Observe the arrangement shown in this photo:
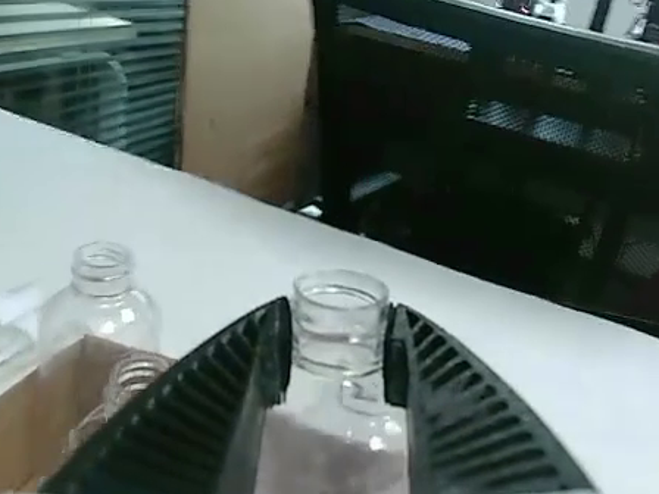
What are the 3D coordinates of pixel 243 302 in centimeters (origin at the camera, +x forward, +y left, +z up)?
(44.3, 5.7, -3.6)

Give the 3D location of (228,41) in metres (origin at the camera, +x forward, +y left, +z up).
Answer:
(1.346, 0.205, 0.419)

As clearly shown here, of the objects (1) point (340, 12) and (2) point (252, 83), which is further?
(2) point (252, 83)

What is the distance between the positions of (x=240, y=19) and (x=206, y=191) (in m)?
0.869

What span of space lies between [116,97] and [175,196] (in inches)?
29.81

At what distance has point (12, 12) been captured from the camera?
986mm

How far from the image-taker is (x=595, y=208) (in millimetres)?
587

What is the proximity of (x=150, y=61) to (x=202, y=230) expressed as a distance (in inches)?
33.81

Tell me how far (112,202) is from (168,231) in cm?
6.3

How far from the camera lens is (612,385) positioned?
428 mm

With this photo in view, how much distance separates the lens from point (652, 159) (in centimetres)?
52.8

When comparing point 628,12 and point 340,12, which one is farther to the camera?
point 628,12

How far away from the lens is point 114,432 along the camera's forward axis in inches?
3.81

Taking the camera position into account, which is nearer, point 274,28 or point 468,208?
point 468,208

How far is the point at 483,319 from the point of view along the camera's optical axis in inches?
18.66

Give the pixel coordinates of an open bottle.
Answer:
[340, 291]

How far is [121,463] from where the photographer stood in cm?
9.1

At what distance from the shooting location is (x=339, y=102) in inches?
26.35
